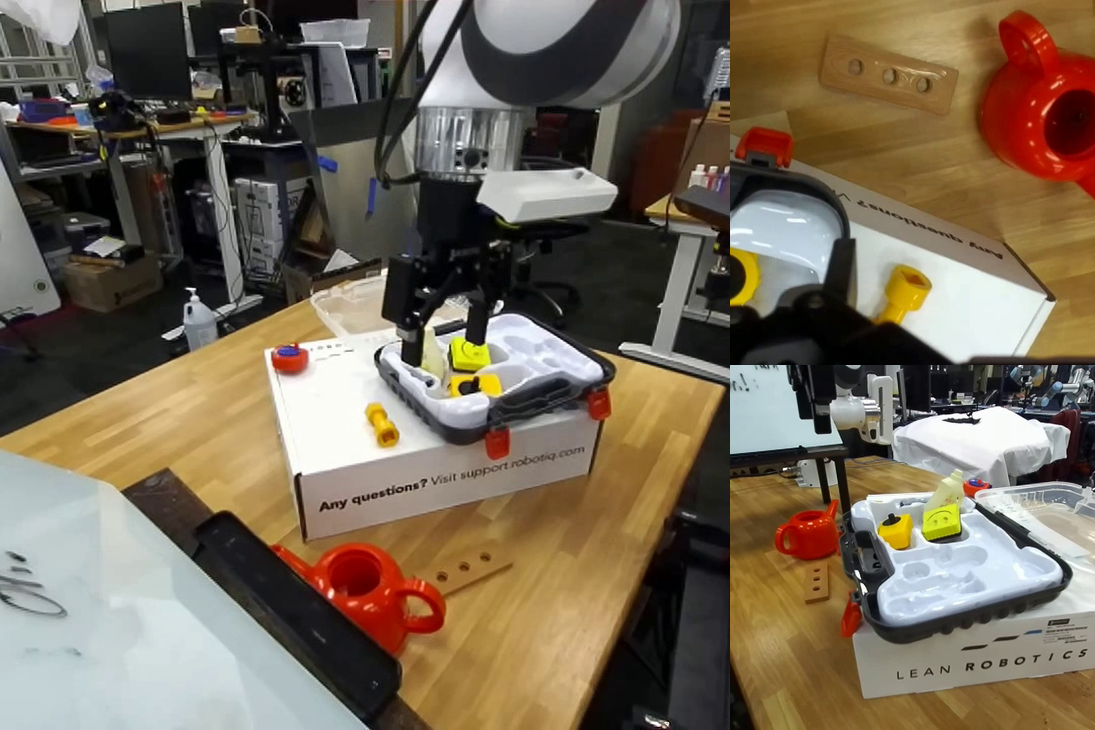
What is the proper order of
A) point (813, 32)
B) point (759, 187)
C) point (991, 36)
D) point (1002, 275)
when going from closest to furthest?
point (759, 187) < point (1002, 275) < point (813, 32) < point (991, 36)

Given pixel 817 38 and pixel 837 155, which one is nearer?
pixel 817 38

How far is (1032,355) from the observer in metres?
0.517

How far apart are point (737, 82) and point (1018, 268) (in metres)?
0.287

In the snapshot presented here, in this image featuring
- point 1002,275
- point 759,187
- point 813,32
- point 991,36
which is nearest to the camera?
point 759,187

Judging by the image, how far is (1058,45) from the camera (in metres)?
0.424

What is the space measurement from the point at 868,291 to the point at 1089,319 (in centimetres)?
29.4

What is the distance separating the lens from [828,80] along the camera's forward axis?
15.54 inches

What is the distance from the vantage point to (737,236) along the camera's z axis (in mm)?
260

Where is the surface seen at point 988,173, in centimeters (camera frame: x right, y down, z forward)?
(7.2, -0.8, 44.8)

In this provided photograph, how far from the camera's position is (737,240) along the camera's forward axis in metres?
0.260

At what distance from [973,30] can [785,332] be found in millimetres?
352

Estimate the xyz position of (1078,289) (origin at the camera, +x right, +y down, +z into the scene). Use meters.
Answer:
(0.177, 0.115, 0.500)

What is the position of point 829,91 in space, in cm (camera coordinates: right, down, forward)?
(-7.1, -7.8, 40.2)

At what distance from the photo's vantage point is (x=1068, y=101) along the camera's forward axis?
37.4 centimetres

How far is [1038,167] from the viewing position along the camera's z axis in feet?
1.234

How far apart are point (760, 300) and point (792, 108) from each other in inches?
6.89

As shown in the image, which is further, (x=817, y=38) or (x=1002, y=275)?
(x=817, y=38)

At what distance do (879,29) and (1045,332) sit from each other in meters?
0.358

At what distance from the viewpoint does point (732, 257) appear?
0.275 m

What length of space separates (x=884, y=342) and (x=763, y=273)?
233 mm

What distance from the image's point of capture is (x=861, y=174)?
42.8 centimetres

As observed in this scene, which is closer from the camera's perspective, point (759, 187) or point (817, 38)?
point (759, 187)
